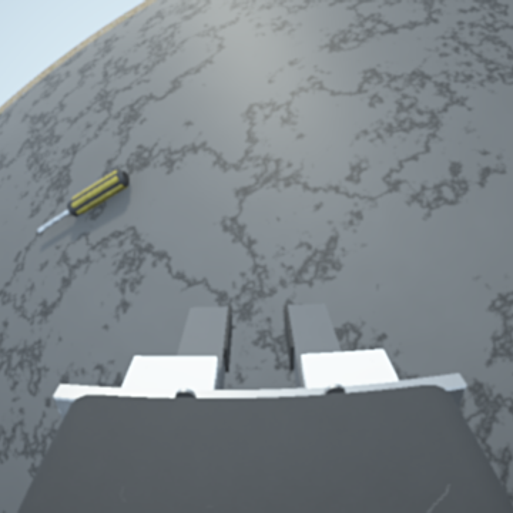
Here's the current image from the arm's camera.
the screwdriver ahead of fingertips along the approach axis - 25 centimeters.
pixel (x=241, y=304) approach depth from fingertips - 11 centimeters.
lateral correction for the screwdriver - Left.
